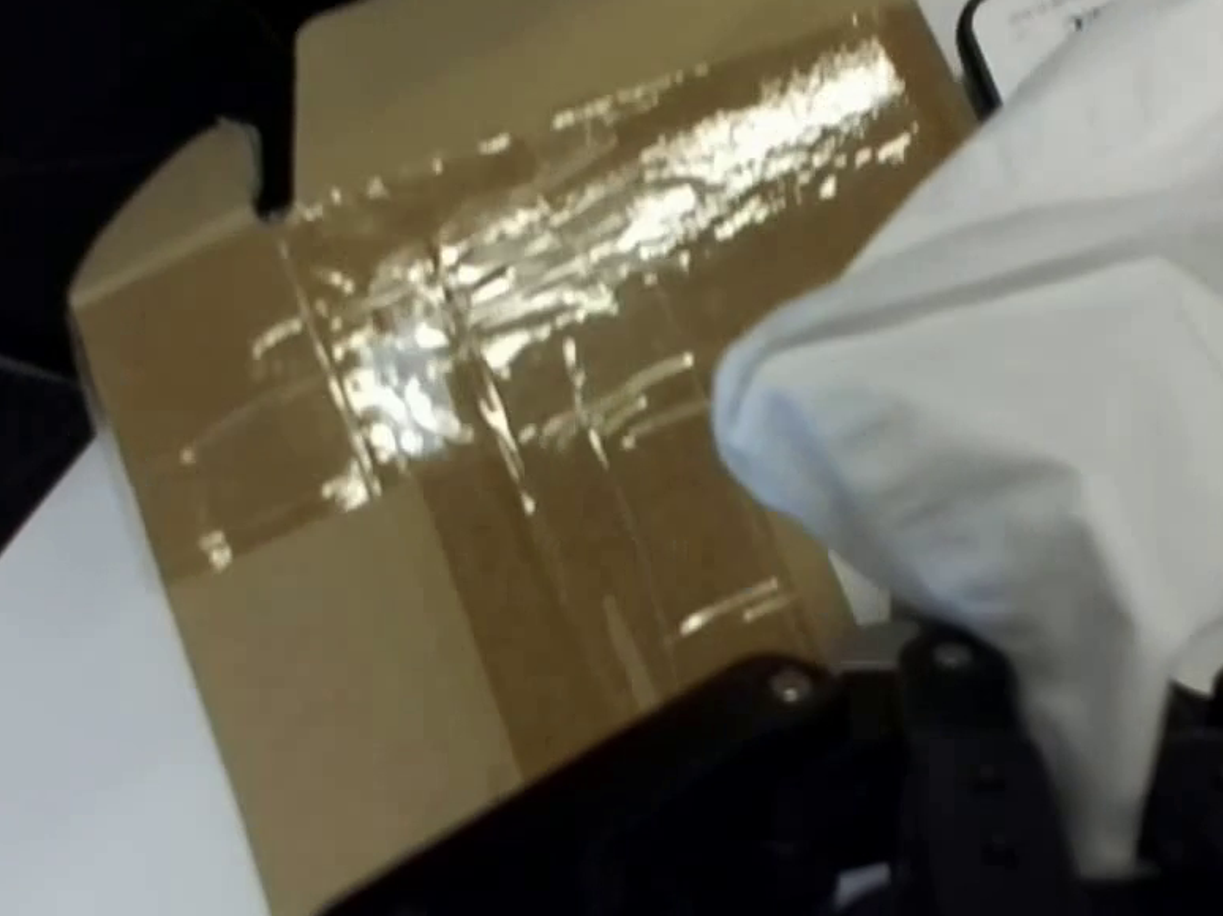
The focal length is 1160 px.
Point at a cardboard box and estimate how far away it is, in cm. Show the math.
Location: (490, 476)
Edge pixels: (159, 565), (973, 118)
Size in pixels = √((973 − 159)² + (565 − 118)²) = 929 px
True size ≈ 15.6 cm
Depth = focal length × true size ÷ size in pixels = 1160 × 15.6 ÷ 929 = 19.5 cm
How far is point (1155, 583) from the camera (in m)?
0.12
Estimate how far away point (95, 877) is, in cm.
26.0
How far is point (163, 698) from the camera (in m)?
0.26
